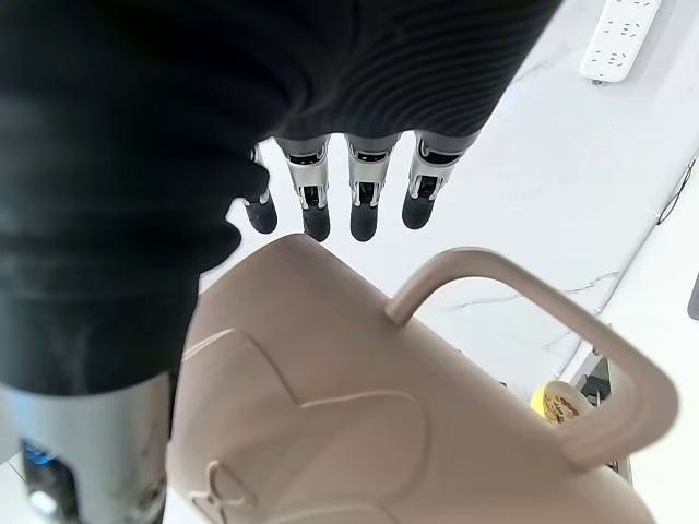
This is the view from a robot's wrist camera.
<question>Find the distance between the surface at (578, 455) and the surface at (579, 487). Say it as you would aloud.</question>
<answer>One centimetre.</answer>
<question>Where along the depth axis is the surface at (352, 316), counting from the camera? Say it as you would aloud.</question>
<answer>Eleven centimetres.</answer>
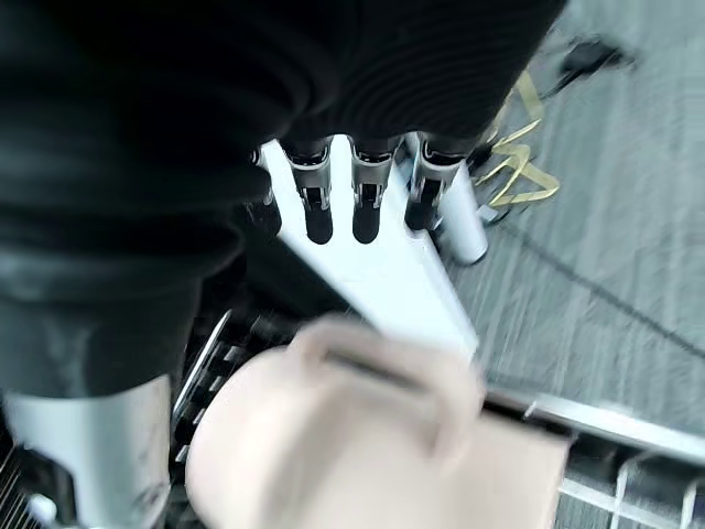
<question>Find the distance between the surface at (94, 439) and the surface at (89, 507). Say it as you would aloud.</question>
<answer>Two centimetres.</answer>
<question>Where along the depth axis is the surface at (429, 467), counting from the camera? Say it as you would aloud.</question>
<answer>Thirteen centimetres.</answer>
